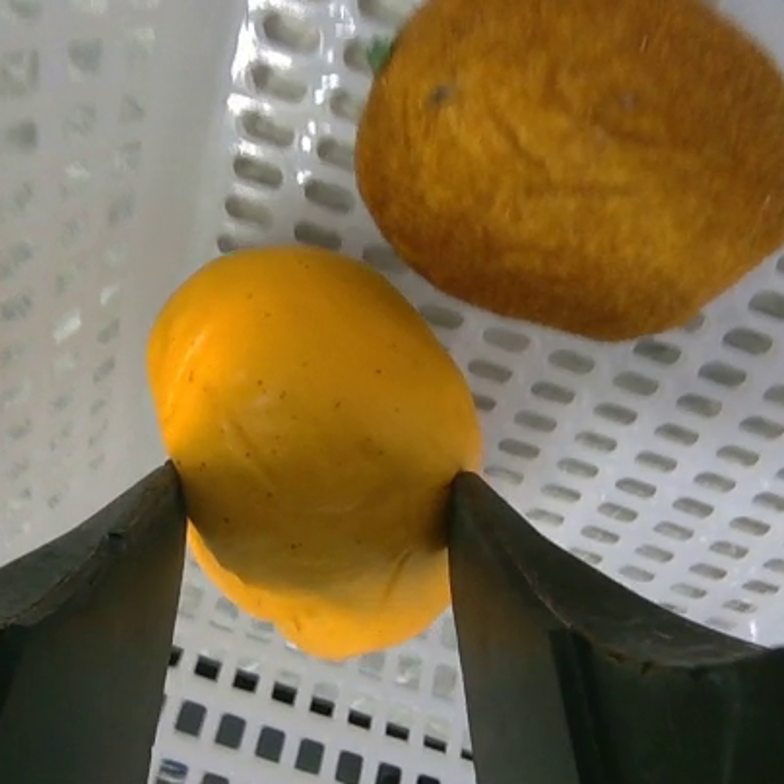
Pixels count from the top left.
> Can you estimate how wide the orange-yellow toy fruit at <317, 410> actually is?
The breadth of the orange-yellow toy fruit at <317, 410> is about 5.5 cm.
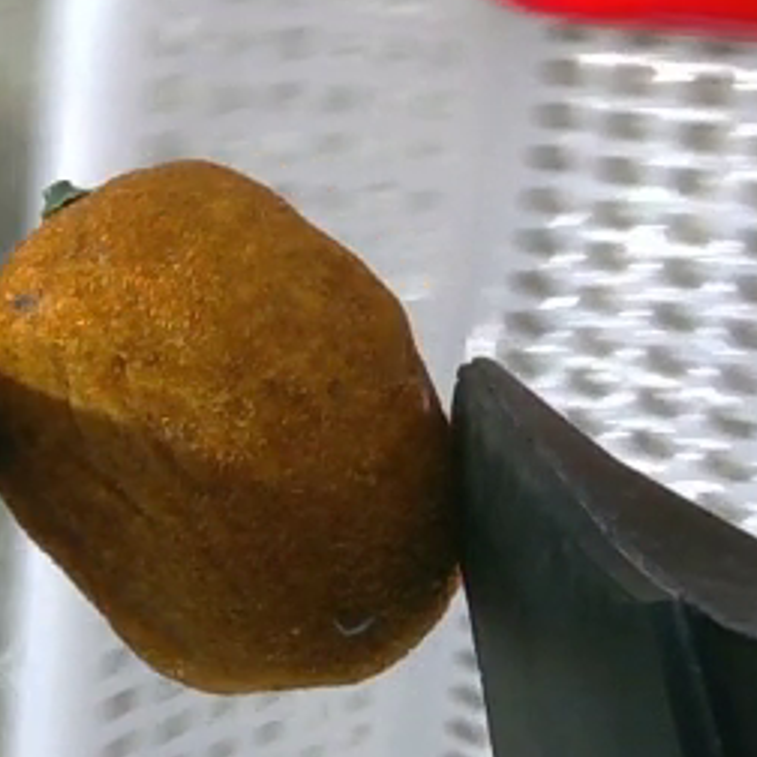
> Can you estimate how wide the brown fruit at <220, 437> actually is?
The breadth of the brown fruit at <220, 437> is about 6.2 cm.
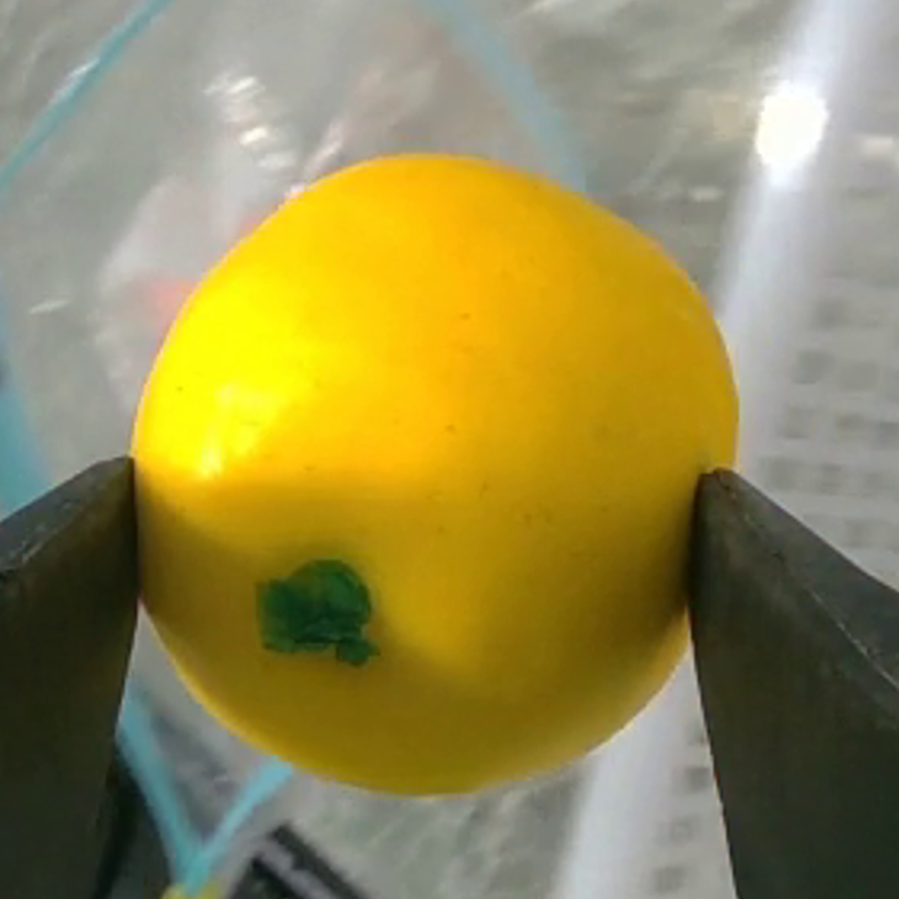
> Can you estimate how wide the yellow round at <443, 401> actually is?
The breadth of the yellow round at <443, 401> is about 6.1 cm.
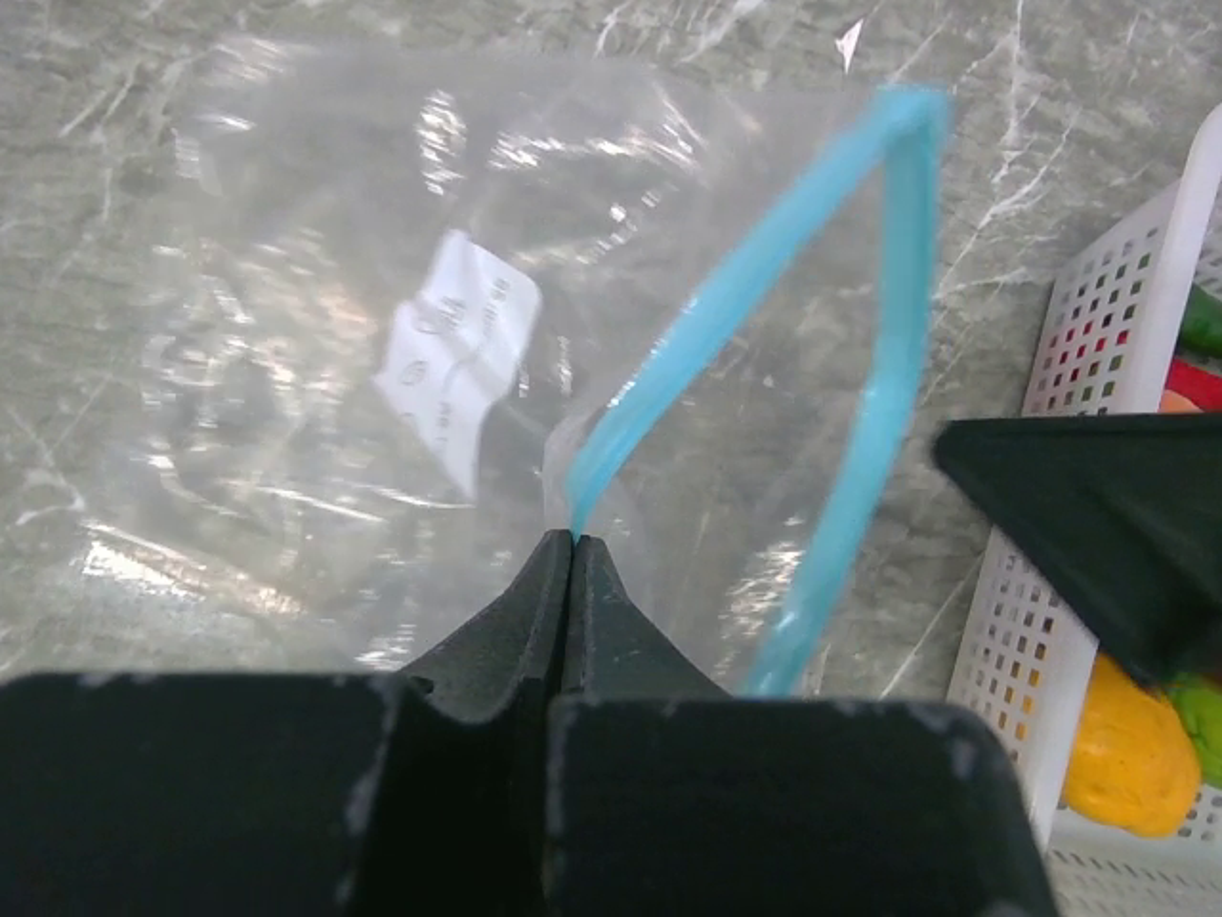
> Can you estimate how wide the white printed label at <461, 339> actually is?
The breadth of the white printed label at <461, 339> is about 5.3 cm.
